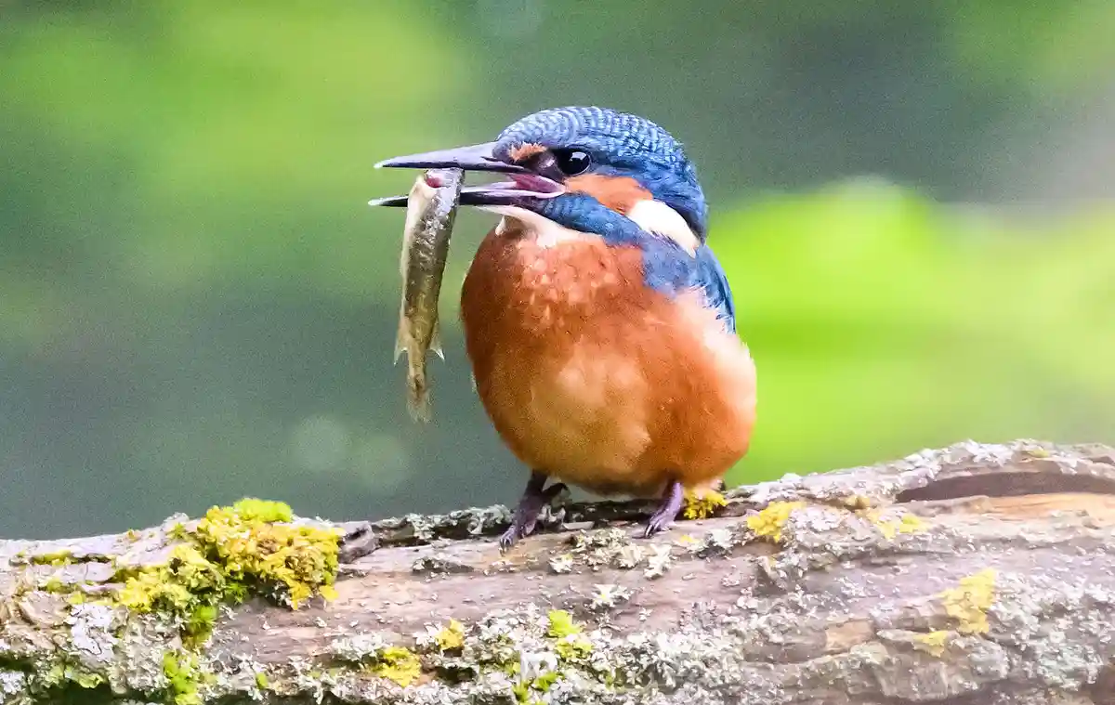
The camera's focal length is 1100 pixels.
<question>For this image, determine the depth of the small silver fish at (x=424, y=276). (Unit: centimeters) No need to be exact. Tell me briefly.</question>
<answer>Somewhere near 18 cm.</answer>
<question>Looking at this picture, how long is the small silver fish at (x=424, y=276)? (Unit: centimeters) No need to be exact. Tell me briefly.</question>
<answer>Around 4 cm long.</answer>
